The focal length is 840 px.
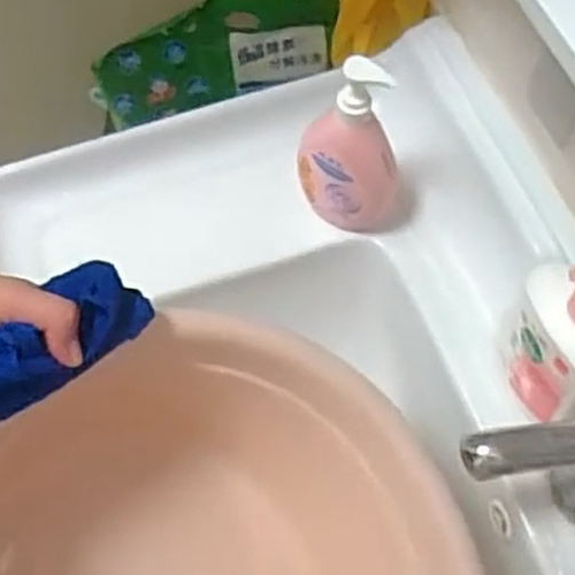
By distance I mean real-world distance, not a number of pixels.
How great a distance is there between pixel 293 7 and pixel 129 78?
0.192 metres

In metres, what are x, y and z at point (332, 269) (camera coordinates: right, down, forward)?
(0.039, -0.017, 0.745)

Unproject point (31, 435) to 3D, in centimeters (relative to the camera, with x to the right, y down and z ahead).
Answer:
(-20.4, 11.5, 68.9)

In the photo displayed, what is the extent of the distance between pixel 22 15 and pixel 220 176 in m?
0.342

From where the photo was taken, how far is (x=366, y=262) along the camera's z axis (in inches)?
29.12

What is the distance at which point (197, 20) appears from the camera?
2.715ft

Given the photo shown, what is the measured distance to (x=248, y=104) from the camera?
761 mm

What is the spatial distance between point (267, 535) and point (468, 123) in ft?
1.251

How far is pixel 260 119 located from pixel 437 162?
0.556ft

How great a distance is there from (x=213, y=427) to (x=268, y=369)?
15.5cm

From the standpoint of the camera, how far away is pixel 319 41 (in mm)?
853

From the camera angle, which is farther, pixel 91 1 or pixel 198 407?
pixel 91 1

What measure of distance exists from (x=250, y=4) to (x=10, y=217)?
1.019 feet

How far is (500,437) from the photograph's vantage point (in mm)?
549

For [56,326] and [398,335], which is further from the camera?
[398,335]

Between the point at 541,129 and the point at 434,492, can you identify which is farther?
the point at 541,129

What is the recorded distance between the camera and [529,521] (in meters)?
0.674

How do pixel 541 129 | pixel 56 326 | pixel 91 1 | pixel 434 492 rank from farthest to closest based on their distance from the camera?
pixel 91 1 > pixel 541 129 > pixel 434 492 > pixel 56 326

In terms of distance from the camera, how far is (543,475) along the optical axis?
26.19 inches

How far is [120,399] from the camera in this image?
2.320 feet

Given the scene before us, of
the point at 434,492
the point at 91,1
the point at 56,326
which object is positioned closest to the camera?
the point at 56,326

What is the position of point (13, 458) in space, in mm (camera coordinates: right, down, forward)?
(-214, 131, 676)

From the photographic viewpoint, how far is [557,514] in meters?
0.667
